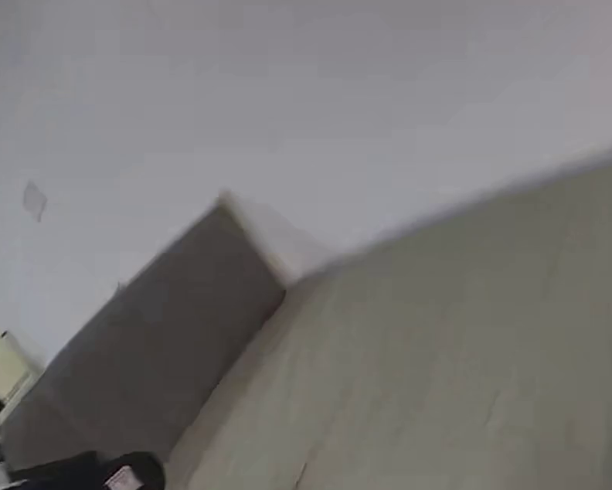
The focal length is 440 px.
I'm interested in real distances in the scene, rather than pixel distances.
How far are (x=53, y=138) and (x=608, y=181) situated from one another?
6.678 ft

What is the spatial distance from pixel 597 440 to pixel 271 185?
1158 mm

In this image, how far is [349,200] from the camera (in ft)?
4.13

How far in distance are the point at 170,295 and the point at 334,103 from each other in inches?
25.95

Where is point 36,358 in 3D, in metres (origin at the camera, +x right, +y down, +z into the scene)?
(-2.168, 0.733, 3.049)

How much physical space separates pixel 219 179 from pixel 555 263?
1.08m

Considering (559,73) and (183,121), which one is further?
(183,121)

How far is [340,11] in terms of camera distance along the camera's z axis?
101.0 centimetres

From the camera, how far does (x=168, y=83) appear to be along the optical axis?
135.0 centimetres

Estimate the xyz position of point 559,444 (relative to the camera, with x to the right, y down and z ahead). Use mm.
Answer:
(261, 202, 368)

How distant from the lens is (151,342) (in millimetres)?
1082

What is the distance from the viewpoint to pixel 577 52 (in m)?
0.79

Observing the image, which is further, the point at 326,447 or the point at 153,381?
the point at 153,381

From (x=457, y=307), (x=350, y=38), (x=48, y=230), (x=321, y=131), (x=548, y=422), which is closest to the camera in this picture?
(x=548, y=422)

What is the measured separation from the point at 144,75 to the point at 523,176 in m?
1.19

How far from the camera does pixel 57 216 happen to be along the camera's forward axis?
2.04 m

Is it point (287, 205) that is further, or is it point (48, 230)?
point (48, 230)

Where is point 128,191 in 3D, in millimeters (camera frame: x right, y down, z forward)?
(-702, -234, 1688)

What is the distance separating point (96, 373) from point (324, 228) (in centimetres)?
75.8

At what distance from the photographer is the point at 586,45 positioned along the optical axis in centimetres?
77.5

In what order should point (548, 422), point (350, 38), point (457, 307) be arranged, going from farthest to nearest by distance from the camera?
1. point (350, 38)
2. point (457, 307)
3. point (548, 422)

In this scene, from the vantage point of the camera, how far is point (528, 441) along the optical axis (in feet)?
1.31

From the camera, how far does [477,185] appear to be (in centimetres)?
105.6
